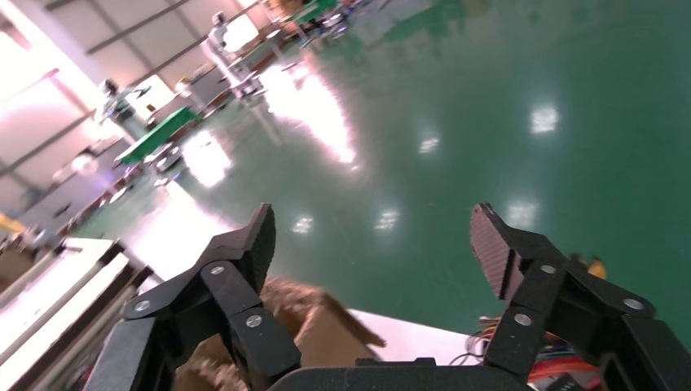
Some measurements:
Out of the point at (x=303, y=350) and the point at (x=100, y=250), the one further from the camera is the point at (x=100, y=250).
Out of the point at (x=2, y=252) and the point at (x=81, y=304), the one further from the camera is the point at (x=2, y=252).
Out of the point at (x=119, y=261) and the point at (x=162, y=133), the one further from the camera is the point at (x=162, y=133).
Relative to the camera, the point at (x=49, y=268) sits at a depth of 137.3 cm.
